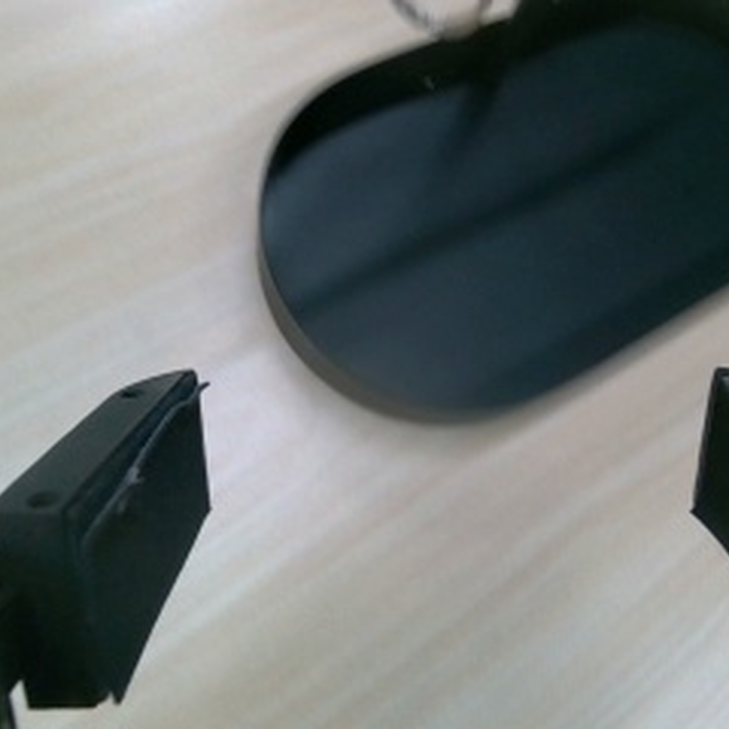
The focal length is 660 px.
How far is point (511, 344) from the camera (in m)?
0.28
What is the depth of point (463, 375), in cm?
26.9
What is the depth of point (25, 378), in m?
0.23
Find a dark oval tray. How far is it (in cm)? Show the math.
Location: (551, 174)
Edge pixels: (472, 39), (625, 346)
Apparent size = √((625 - 472)² + (346 - 39)²) = 343 px
Actual size ≈ 15.3 cm
Depth = focal length · actual size / apparent size = 660 · 15.3 / 343 = 29.4 cm
